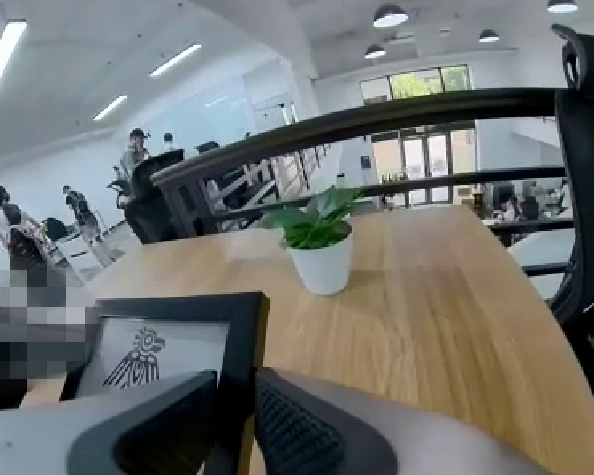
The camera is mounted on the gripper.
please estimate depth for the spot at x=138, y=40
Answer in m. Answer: 3.198 m
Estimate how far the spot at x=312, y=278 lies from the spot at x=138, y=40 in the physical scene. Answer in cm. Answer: 547.2 cm
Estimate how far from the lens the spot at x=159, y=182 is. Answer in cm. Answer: 84.4 cm
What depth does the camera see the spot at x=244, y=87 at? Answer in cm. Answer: 467.8 cm
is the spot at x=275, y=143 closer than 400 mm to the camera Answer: no
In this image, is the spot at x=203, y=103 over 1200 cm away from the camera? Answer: no
